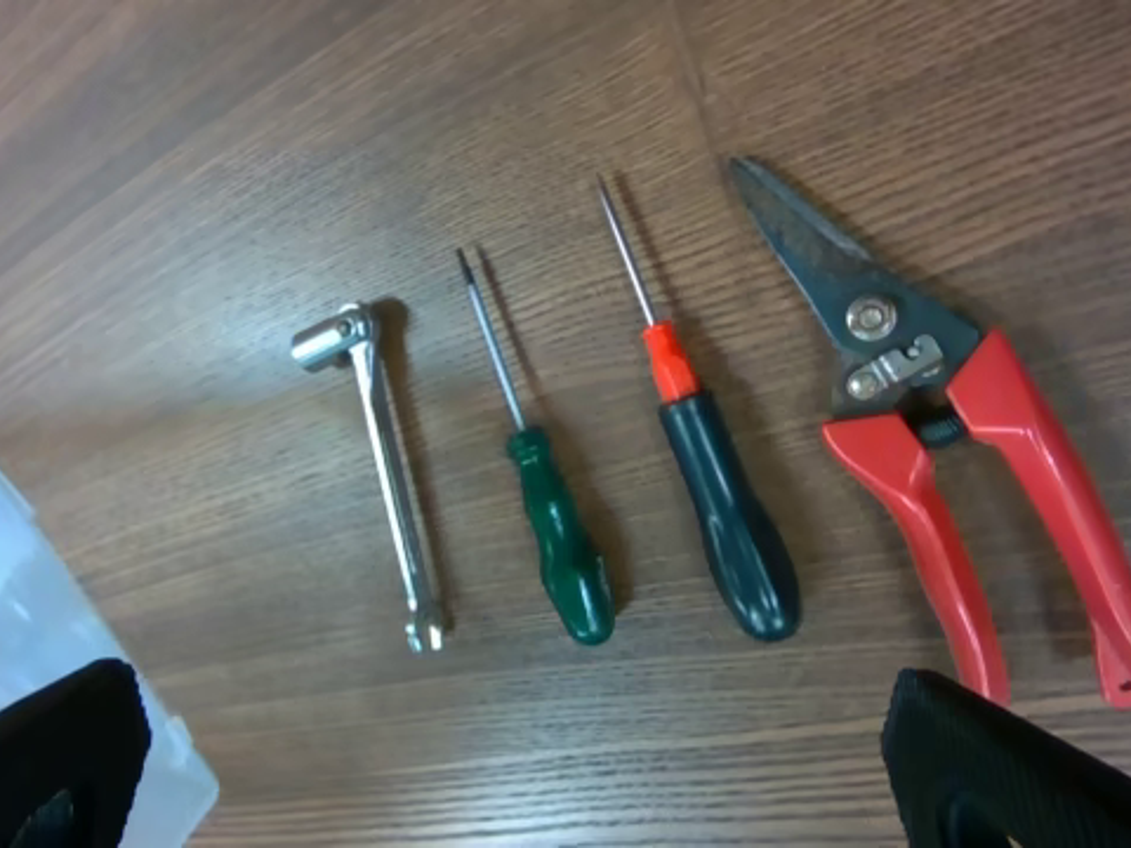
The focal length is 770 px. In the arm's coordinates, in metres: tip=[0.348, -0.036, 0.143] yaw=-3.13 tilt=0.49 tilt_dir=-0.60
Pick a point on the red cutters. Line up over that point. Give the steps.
Red cutters: pixel (915, 481)
Spot straight below the gripper: (707, 475)
Offset right in the picture ~ 0.054 m
Offset up in the picture ~ 0.003 m
Picture right, in the arm's axes = (cos(yaw), sin(yaw)) = (cos(-3.13), sin(-3.13)) = (-1.000, -0.012)
Picture up, in the arm's axes = (-sin(yaw), cos(yaw)) = (0.012, -1.000)
Move = offset right * picture right + offset up * picture up = 0.054 * (-1.000, -0.012) + 0.003 * (0.012, -1.000) = (-0.054, -0.004) m
Goal = tip + move = (0.348, -0.036) + (-0.054, -0.004) = (0.294, -0.040) m
Length of the move = sqrt((-0.054)**2 + (-0.004)**2) = 0.054 m
Lined up before the move (within 0.02 m)? 0.054 >= 0.02, so no
